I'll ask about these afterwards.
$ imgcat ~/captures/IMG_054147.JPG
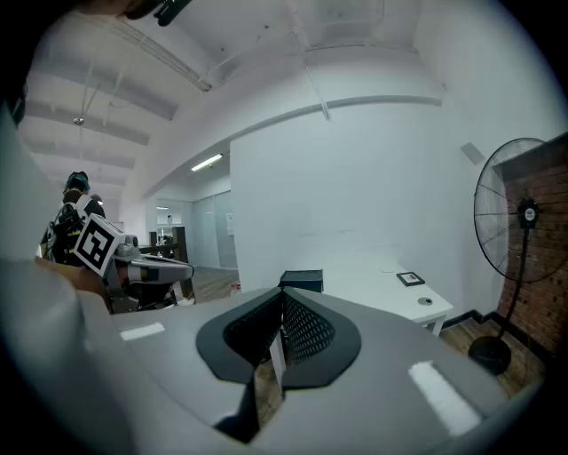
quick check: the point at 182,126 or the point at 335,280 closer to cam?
point at 335,280

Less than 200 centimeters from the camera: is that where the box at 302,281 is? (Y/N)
Y

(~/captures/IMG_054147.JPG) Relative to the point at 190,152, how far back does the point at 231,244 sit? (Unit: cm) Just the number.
216.4

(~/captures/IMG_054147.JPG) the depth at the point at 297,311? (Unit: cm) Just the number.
8.5

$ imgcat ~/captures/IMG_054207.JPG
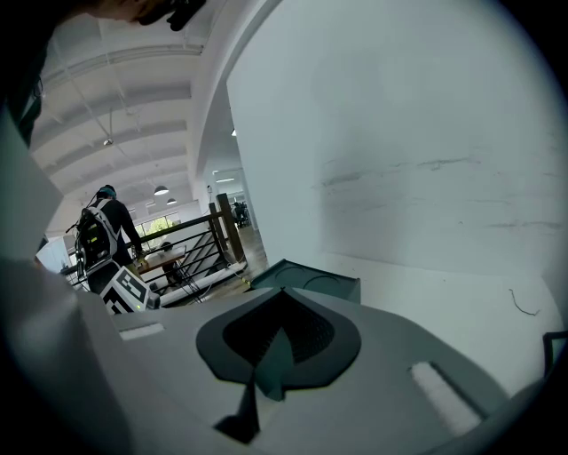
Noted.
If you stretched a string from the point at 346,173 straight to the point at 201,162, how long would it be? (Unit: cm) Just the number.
290.0

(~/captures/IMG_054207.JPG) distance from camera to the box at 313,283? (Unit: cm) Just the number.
29.5

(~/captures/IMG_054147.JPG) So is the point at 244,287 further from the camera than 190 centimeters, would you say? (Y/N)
N

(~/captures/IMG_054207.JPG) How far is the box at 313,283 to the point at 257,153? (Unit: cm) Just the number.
71.5

